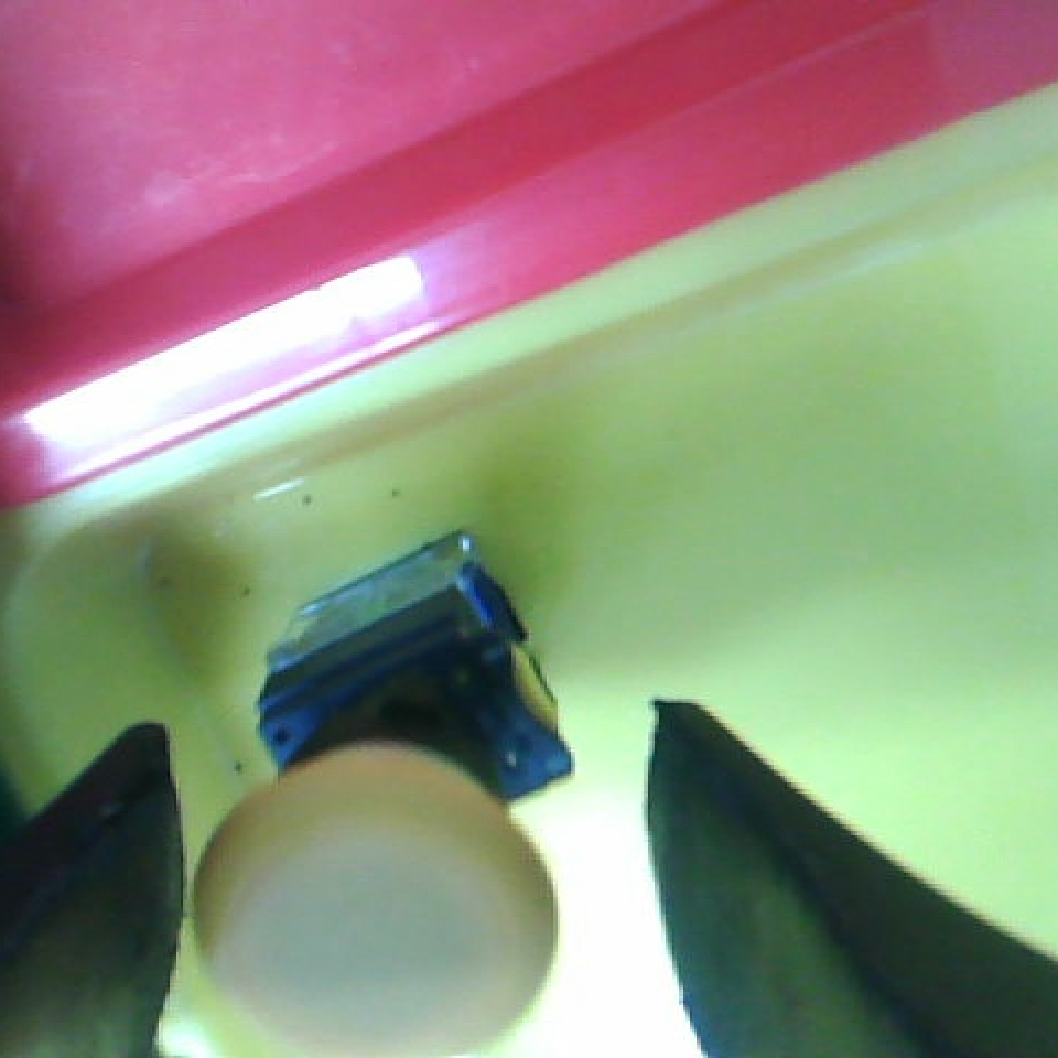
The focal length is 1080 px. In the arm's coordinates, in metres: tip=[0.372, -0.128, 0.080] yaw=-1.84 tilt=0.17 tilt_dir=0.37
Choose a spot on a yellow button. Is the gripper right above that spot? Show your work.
Yellow button: pixel (380, 913)
Where the gripper would land: (430, 801)
Offset right in the picture: about -0.004 m
Offset up in the picture: about -0.007 m
Picture right, in the arm's axes = (cos(yaw), sin(yaw)) = (cos(-1.84), sin(-1.84)) = (-0.266, -0.964)
Picture up, in the arm's axes = (-sin(yaw), cos(yaw)) = (0.964, -0.266)
Move = offset right * picture right + offset up * picture up = -0.004 * (-0.266, -0.964) + (-0.007) * (0.964, -0.266) = (-0.006, 0.006) m
New position = tip + move = (0.372, -0.128) + (-0.006, 0.006) = (0.366, -0.122) m
Distance to move = sqrt((-0.006)^2 + 0.006^2) = 0.008 m
Lined up (within 0.02 m)? 0.008 < 0.02, so yes
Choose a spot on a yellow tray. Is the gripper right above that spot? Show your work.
Yellow tray: pixel (849, 419)
Where the gripper would land: (430, 801)
Offset right in the picture: about 0.059 m
Offset up in the picture: about 0.030 m
Picture right, in the arm's axes = (cos(yaw), sin(yaw)) = (cos(-1.84), sin(-1.84)) = (-0.266, -0.964)
Picture up, in the arm's axes = (-sin(yaw), cos(yaw)) = (0.964, -0.266)
Move = offset right * picture right + offset up * picture up = 0.059 * (-0.266, -0.964) + 0.030 * (0.964, -0.266) = (0.013, -0.065) m
New position = tip + move = (0.372, -0.128) + (0.013, -0.065) = (0.385, -0.193) m
Distance to move = sqrt(0.013^2 + (-0.065)^2) = 0.066 m
Lined up (within 0.02 m)? 0.066 >= 0.02, so no
